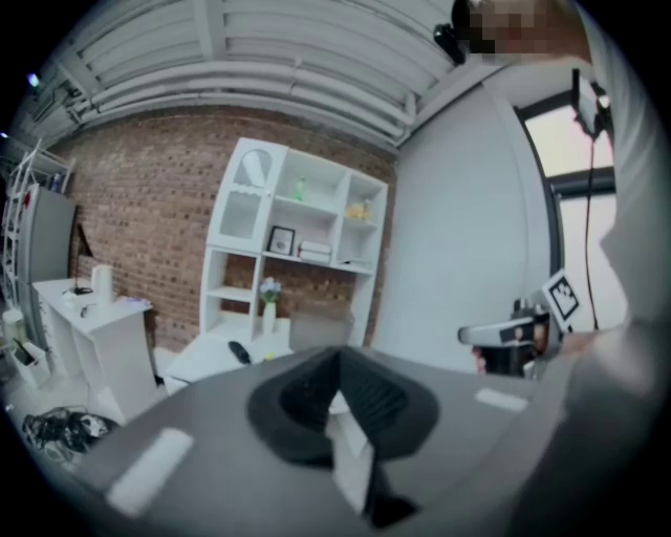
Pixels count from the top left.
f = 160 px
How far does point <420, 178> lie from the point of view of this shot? 113.8cm
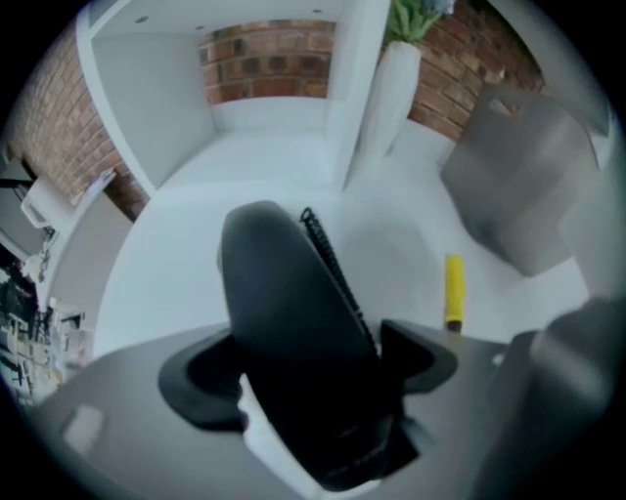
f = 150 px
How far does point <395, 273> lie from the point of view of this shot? 13.0cm
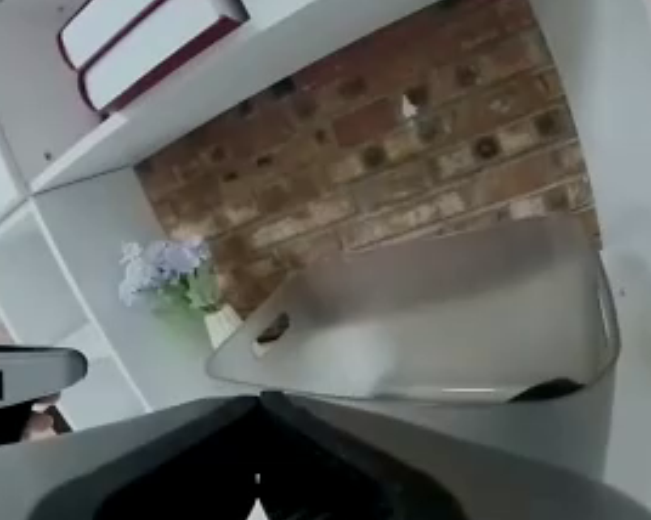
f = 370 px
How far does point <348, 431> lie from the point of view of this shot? 8.9cm
